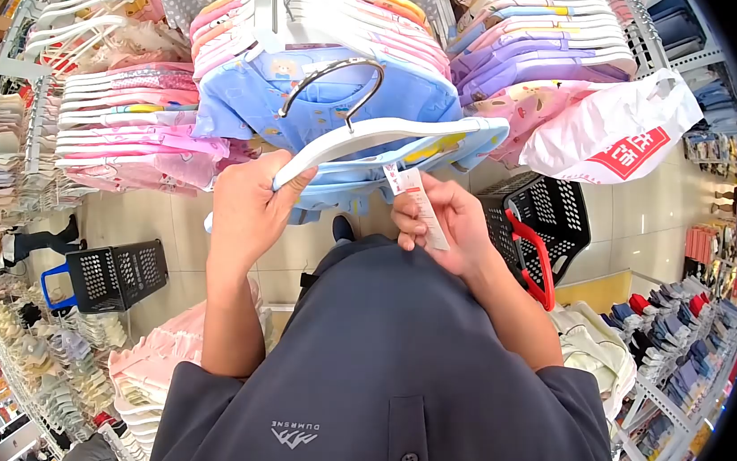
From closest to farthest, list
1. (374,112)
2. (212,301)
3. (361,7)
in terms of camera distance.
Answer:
(212,301) → (361,7) → (374,112)

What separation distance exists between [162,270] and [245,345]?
60.96 inches

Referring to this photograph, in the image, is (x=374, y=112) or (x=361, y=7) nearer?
(x=361, y=7)

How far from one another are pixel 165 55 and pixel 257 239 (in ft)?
2.066

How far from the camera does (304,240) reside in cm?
136.4

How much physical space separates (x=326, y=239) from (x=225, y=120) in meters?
0.912

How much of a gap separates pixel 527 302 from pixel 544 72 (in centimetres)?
35.2

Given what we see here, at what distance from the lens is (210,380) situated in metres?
0.254

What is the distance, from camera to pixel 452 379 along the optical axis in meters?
0.191

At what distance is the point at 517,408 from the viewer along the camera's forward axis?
0.161 meters

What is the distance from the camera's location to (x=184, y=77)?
0.423m

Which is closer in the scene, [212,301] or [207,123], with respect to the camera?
[212,301]

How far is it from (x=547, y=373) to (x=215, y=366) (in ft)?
1.406

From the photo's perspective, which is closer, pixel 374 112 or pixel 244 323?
pixel 244 323

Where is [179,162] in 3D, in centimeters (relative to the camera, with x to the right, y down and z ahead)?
(-38.3, -14.2, 45.4)

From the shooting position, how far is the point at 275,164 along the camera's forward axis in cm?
22.5

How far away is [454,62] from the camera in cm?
46.4

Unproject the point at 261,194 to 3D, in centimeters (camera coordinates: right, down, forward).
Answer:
(-9.0, -3.0, 21.7)

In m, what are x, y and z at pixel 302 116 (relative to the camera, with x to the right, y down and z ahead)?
(-0.119, -0.212, 0.469)

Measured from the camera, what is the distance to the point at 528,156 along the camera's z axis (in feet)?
1.543

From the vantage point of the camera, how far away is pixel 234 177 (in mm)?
210

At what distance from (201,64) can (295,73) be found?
168 mm

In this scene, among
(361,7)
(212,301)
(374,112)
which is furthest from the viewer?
(374,112)
